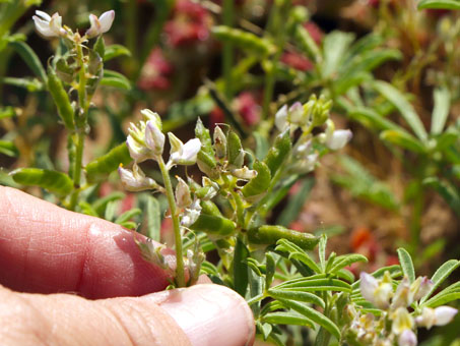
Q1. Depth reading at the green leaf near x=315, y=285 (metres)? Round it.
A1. It's 0.18 m away.

